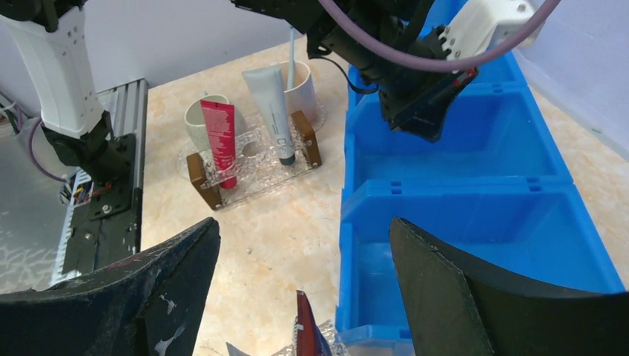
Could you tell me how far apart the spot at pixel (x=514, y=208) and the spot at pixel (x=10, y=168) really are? 35.4 inches
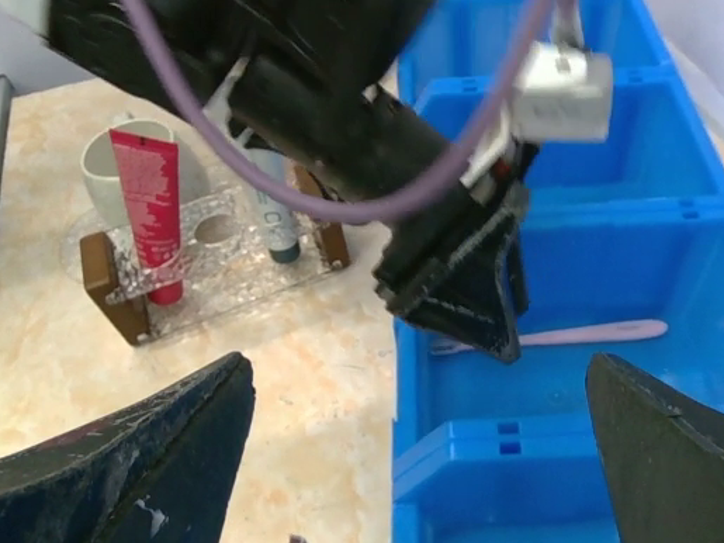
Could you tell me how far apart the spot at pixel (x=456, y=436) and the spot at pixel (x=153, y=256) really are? 11.0 inches
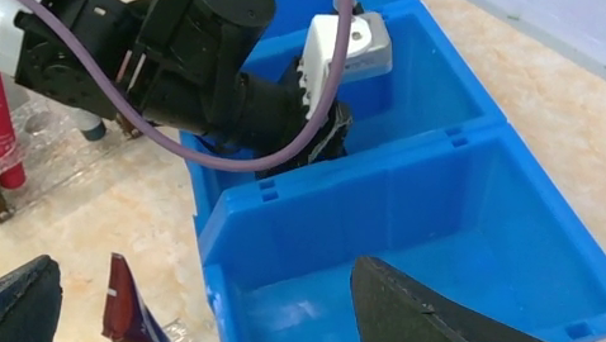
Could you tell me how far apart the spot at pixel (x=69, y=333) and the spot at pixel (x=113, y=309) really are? 8.9 inches
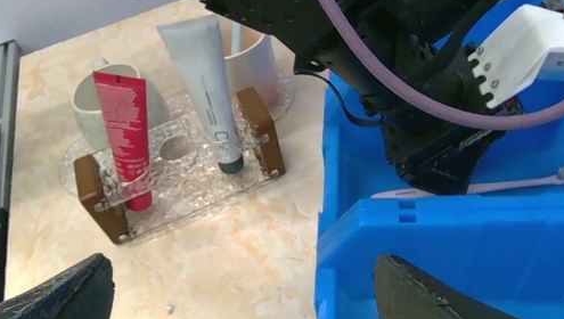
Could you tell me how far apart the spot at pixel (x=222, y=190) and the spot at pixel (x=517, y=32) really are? 11.5 inches
